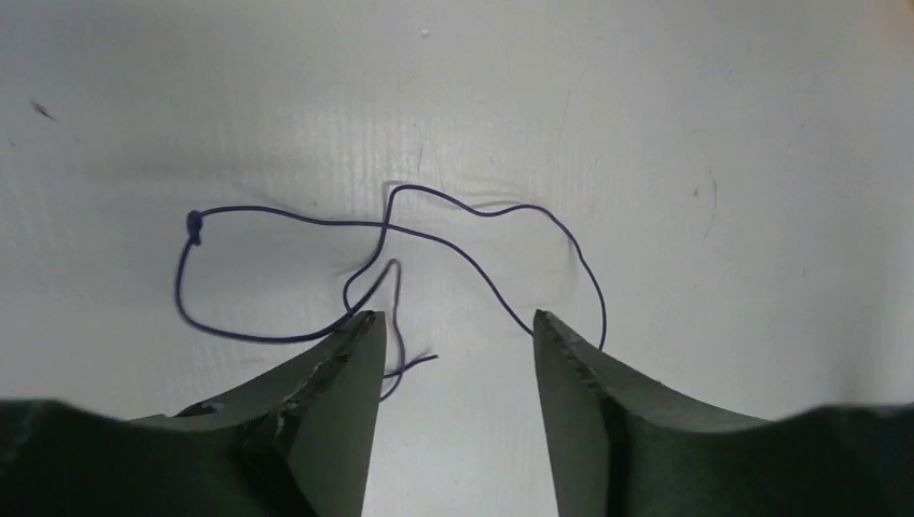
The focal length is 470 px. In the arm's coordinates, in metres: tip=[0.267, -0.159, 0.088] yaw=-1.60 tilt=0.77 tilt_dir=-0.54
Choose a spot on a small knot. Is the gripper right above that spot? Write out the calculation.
Small knot: at (195, 218)
Spot straight below the gripper: (396, 274)
Offset right in the picture ~ -0.076 m
Offset up in the picture ~ 0.030 m
Picture right, in the arm's axes = (cos(yaw), sin(yaw)) = (cos(-1.60), sin(-1.60)) = (-0.029, -1.000)
Picture up, in the arm's axes = (-sin(yaw), cos(yaw)) = (1.000, -0.029)
Move = offset right * picture right + offset up * picture up = -0.076 * (-0.029, -1.000) + 0.030 * (1.000, -0.029) = (0.032, 0.075) m
Target = tip + move = (0.267, -0.159) + (0.032, 0.075) = (0.299, -0.084) m
Distance to move = sqrt(0.032**2 + 0.075**2) = 0.082 m
Lined up (within 0.02 m)? 0.082 >= 0.02, so no
